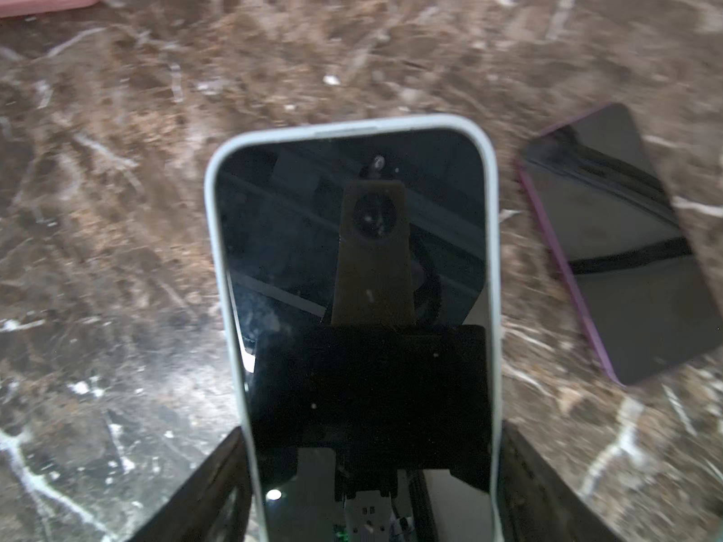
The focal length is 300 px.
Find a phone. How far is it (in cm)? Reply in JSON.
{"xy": [629, 268], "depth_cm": 17.4}
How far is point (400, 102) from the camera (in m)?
0.191
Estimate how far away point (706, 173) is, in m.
0.181
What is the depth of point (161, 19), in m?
0.201
